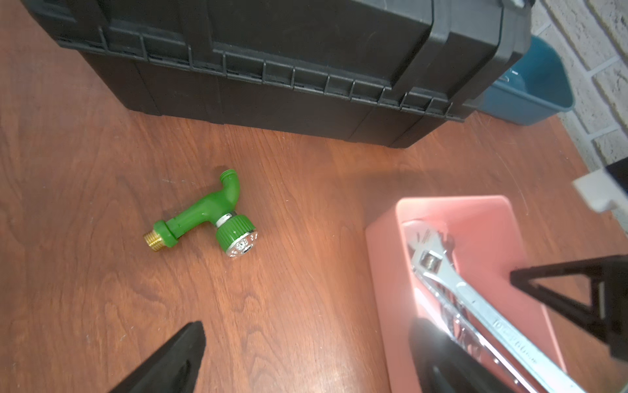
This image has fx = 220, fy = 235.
> Vertical misalignment, gripper frame, to the black toolbox @ (271, 61): how much and which way? [inches] Roughly is fine. Tell me briefly.
4 inches up in the tool frame.
> Determine whether the gripper is lined up with the green tap @ (203, 212) to a tolerance of 2 inches. Yes or no?
no
> how far left or right do the fingers have to go to be in line with the large adjustable wrench @ (476, 299)
[inches] Roughly is fine. Tell me briefly.
Estimate: 7 inches right.
> How far does the TCP still need to travel forward to reach the level of the large adjustable wrench @ (476, 299)? [inches] Roughly is fine. Answer in a sentence.
The large adjustable wrench @ (476, 299) is 4 inches ahead.
> What's the approach distance from the fingertips to the black toolbox @ (271, 61)? [inches] Roughly is fine. Tell me briefly.
Estimated 6 inches.
